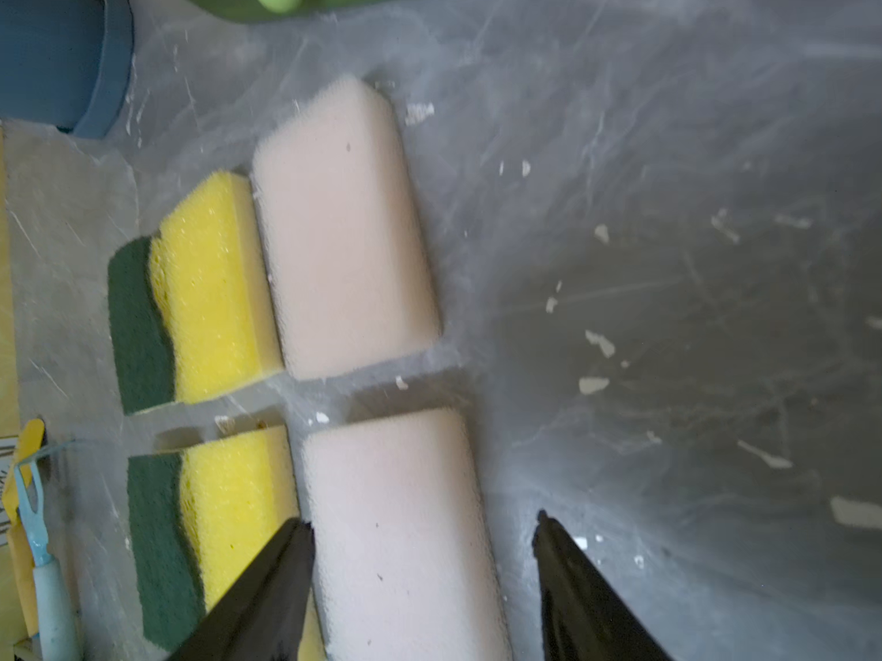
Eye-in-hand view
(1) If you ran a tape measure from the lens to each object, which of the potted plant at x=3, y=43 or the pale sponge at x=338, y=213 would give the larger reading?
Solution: the potted plant
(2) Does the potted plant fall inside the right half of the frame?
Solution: no
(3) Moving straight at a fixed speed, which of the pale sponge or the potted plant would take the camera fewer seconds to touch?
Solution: the pale sponge
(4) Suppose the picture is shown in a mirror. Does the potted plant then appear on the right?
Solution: yes
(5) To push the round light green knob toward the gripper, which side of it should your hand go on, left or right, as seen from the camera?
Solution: left
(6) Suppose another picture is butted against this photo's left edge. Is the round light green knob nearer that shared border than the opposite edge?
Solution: yes
